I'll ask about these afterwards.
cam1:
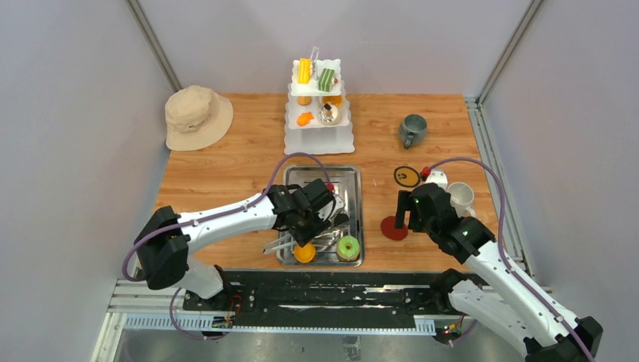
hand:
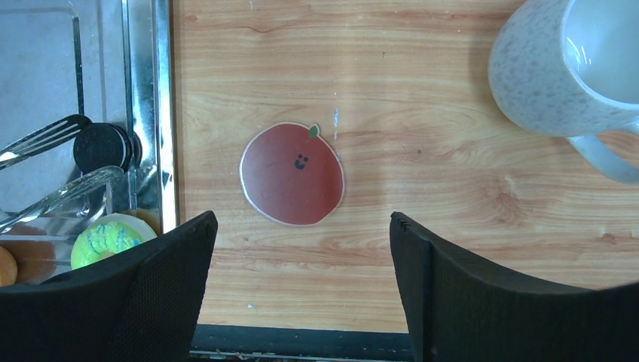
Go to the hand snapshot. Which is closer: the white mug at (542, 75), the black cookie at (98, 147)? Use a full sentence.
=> From the camera's viewpoint, the closer of the white mug at (542, 75) and the black cookie at (98, 147) is the white mug.
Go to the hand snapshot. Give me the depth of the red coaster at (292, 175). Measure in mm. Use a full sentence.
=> The red coaster at (292, 175) is at a depth of 266 millimeters.
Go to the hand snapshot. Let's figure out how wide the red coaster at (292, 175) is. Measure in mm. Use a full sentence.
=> The red coaster at (292, 175) is approximately 83 millimeters in width.
